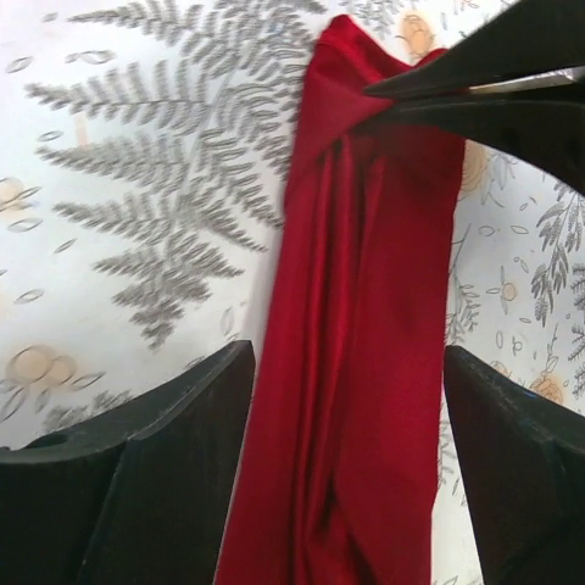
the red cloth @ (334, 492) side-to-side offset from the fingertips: left 0.5 centimetres
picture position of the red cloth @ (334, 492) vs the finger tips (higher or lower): lower
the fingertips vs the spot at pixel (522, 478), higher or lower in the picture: higher
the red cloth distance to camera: 17.8 centimetres
